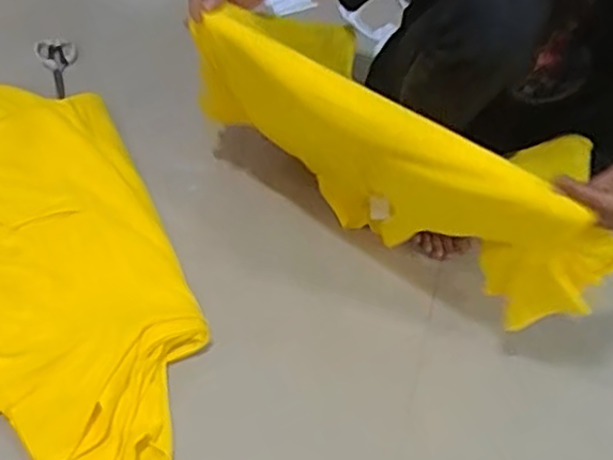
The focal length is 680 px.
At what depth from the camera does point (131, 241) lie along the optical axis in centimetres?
98.5

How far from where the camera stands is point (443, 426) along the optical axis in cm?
96.2

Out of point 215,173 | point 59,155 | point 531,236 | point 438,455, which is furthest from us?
point 215,173

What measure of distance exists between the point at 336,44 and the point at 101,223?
48.4cm

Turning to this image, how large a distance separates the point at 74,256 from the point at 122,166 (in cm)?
18.6

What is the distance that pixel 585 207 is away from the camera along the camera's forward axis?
0.728 m

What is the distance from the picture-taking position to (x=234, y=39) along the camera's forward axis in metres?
0.870

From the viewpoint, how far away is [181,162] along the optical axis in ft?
3.922

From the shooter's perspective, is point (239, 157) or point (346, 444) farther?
point (239, 157)

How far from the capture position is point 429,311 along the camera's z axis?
1066 millimetres

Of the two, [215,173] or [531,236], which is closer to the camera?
[531,236]

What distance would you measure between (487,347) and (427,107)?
36.1 cm

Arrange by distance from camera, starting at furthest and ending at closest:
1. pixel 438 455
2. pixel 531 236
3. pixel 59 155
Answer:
pixel 59 155 → pixel 438 455 → pixel 531 236

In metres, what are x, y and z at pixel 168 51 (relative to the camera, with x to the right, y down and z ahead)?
(-0.263, -0.339, 1.273)

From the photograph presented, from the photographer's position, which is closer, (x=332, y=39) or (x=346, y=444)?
(x=346, y=444)

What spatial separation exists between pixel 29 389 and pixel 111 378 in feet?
0.337

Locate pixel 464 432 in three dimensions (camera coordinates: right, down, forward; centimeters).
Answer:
(21.0, 27.4, 95.6)

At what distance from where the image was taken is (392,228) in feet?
3.563

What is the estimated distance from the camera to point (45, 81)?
1254 millimetres

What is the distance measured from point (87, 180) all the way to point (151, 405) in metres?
0.379

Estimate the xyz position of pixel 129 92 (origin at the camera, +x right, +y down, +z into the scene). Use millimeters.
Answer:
(-333, -259, 1251)

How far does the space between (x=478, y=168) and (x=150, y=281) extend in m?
0.462

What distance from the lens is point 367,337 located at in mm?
1039
